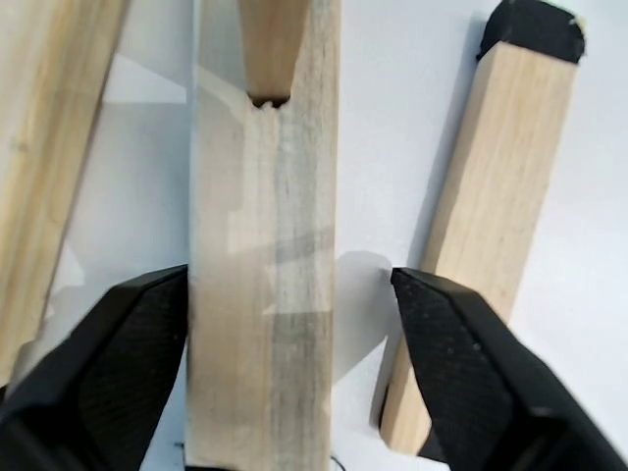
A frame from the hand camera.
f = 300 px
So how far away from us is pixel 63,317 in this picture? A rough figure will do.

Approximately 0.10 m

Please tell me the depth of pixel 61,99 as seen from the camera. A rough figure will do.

Approximately 0.08 m

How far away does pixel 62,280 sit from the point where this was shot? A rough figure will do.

Approximately 0.10 m

